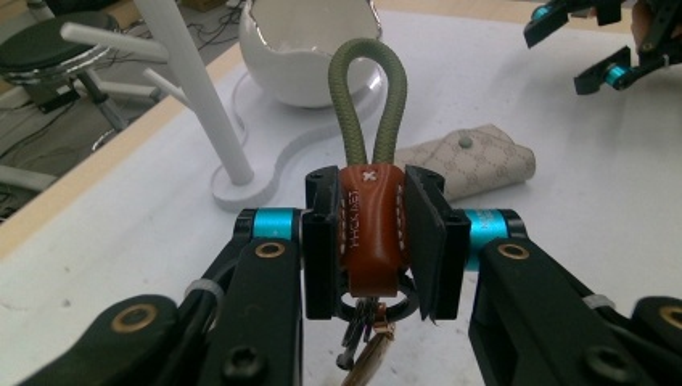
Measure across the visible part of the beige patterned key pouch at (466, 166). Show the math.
True span: about 5.2 cm
Edges: (457, 130), (474, 194)
Span in the image = sqrt((474 - 457)^2 + (194 - 130)^2) = 66 px
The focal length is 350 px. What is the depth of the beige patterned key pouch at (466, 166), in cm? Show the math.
Distance from the camera = focal length * true span / span in the image = 350 * 5.2 / 66 = 27.6 cm
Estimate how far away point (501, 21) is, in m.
0.48
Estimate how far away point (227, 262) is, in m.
0.08
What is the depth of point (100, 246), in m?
0.28
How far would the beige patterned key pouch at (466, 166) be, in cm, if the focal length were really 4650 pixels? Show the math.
Distance from the camera = focal length * true span / span in the image = 4650 * 5.2 / 66 = 366.4 cm
